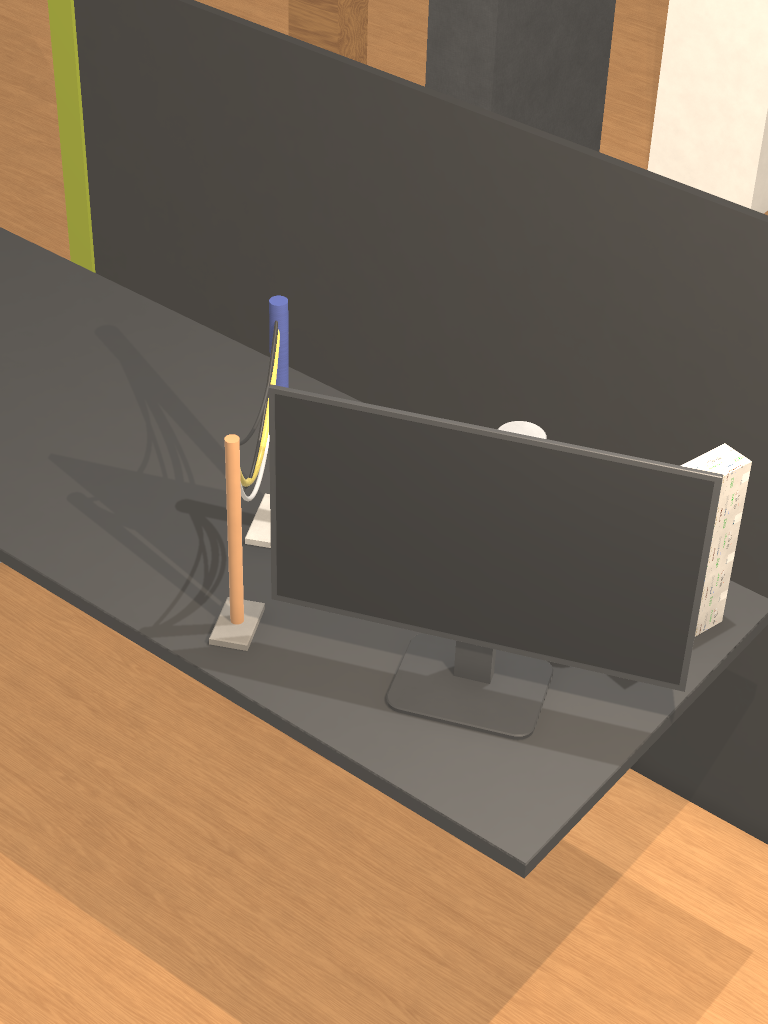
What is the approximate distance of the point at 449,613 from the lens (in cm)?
268.0

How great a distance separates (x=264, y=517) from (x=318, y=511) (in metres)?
0.410

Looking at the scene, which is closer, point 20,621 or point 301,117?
point 301,117

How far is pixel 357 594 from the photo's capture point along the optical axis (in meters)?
2.710

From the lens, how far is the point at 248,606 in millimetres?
2865

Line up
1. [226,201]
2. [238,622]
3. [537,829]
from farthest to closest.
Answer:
[226,201] → [238,622] → [537,829]

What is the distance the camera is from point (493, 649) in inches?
106.93

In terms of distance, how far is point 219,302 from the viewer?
392.5 centimetres

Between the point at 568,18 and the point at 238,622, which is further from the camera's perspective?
the point at 568,18

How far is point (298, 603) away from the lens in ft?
9.044

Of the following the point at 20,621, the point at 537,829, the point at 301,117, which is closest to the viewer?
the point at 537,829

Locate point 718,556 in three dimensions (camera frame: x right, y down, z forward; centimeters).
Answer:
(49.4, 6.6, 277.7)

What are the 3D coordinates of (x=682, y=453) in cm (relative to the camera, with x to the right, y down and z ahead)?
(52.6, -10.3, 331.6)

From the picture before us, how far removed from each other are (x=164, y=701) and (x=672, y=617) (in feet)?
5.361

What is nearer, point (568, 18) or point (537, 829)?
point (537, 829)

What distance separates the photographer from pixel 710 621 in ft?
9.402

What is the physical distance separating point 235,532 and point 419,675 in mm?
343

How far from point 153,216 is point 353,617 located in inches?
58.20

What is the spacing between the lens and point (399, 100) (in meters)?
3.333

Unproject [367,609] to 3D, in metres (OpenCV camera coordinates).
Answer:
(-0.024, 0.141, 2.722)

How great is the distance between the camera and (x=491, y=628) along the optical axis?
105.24 inches

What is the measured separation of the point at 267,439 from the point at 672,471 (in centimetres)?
69.4

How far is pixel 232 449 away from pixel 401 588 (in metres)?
0.311
